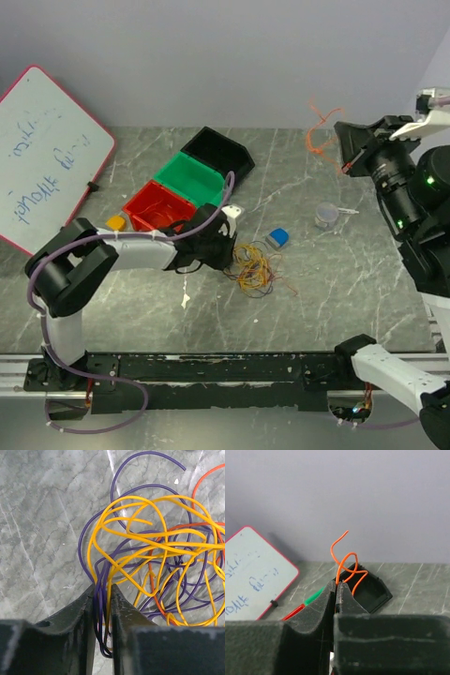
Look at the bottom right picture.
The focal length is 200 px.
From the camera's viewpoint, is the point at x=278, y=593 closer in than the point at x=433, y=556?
no
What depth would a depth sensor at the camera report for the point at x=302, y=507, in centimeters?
~76.8 cm
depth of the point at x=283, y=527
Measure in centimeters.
~88.8 cm
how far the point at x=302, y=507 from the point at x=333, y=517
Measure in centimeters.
~12.6 cm
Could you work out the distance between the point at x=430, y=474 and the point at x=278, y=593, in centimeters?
~68.2 cm
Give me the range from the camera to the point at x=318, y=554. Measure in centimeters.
~94.0 cm
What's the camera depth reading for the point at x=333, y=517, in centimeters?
~75.1 cm
